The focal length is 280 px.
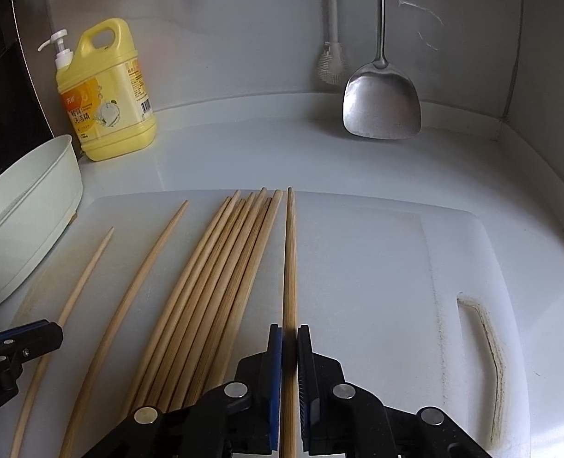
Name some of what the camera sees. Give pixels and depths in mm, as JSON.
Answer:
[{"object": "metal spatula", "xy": [380, 99], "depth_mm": 292}, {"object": "white brush", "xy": [331, 62], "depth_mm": 328}]

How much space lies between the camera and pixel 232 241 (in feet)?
0.62

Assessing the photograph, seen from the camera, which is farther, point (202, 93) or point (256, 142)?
point (202, 93)

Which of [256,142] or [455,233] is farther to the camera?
[256,142]

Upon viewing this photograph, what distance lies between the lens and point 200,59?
0.36 metres

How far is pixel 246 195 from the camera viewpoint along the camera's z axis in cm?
23.1

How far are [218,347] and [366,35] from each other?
39.2 centimetres

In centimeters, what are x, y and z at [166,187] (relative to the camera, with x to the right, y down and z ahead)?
(-12.3, -4.7, 28.6)

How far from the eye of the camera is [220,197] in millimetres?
236

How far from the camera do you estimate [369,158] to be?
292mm

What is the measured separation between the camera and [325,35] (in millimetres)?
319

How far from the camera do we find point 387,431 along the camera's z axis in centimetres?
5.2

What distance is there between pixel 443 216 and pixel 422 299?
3.47 inches

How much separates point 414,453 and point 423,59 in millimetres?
430

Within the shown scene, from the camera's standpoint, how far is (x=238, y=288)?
161 mm

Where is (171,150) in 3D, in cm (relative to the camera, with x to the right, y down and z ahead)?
(-15.2, -11.2, 36.3)

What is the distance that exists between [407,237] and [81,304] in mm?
244

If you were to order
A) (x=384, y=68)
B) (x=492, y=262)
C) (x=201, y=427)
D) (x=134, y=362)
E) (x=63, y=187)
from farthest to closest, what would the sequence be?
(x=384, y=68) > (x=63, y=187) > (x=492, y=262) > (x=134, y=362) > (x=201, y=427)
